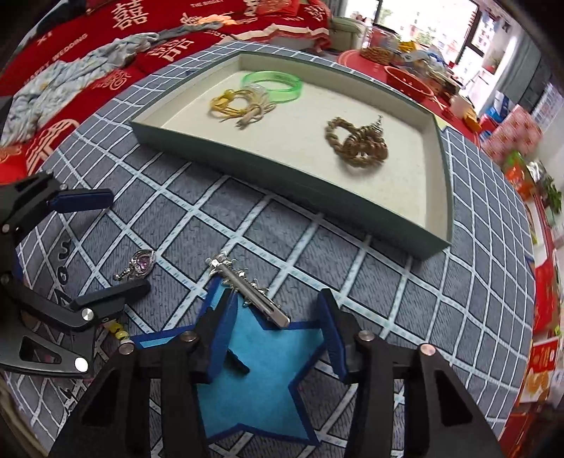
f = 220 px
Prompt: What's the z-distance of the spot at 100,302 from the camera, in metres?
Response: 0.088 metres

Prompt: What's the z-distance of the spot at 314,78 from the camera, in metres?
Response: 0.230 metres

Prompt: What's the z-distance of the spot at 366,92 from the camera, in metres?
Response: 0.216 metres

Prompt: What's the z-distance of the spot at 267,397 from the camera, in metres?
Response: 0.103 metres

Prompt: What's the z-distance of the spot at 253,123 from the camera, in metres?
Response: 0.188 metres

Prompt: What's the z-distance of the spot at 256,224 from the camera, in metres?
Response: 0.146 metres

